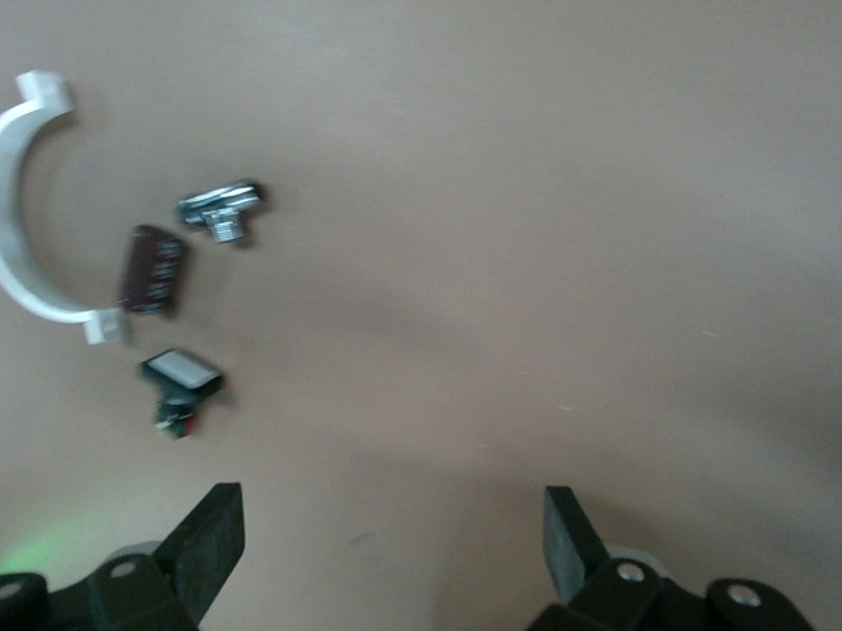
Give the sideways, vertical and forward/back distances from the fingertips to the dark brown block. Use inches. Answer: Left by 7.2 in, up by 3.2 in, forward by 8.0 in
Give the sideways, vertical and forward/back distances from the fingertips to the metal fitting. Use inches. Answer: Left by 5.0 in, up by 4.7 in, forward by 7.5 in
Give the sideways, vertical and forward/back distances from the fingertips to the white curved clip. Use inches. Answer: Left by 12.8 in, up by 4.9 in, forward by 9.9 in
